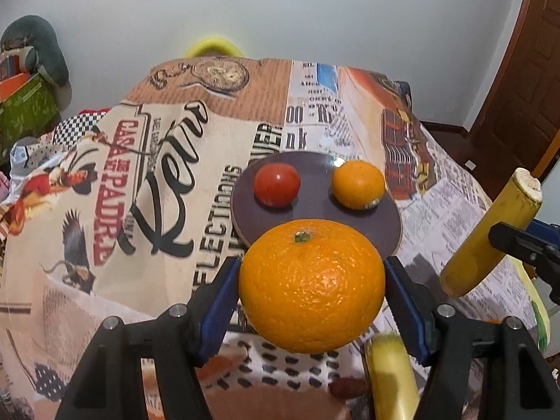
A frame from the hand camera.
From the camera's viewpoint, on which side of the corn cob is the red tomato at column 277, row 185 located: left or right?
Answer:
Left
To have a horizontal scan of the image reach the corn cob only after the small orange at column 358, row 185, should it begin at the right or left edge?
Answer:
Left
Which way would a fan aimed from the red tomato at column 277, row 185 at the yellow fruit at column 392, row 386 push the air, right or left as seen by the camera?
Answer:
Right
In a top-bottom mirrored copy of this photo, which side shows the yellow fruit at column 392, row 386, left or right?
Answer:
Right
